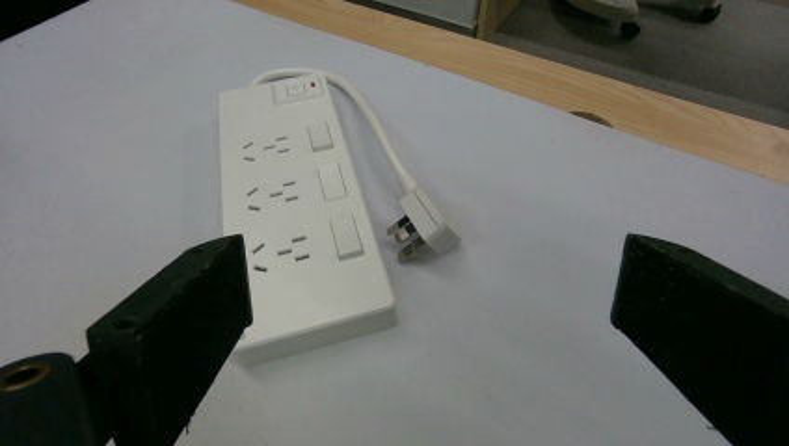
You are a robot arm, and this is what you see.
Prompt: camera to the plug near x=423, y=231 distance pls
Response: approximately 225 mm

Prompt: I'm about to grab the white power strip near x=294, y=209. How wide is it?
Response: approximately 83 mm

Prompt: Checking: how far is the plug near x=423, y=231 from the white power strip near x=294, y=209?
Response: approximately 79 mm

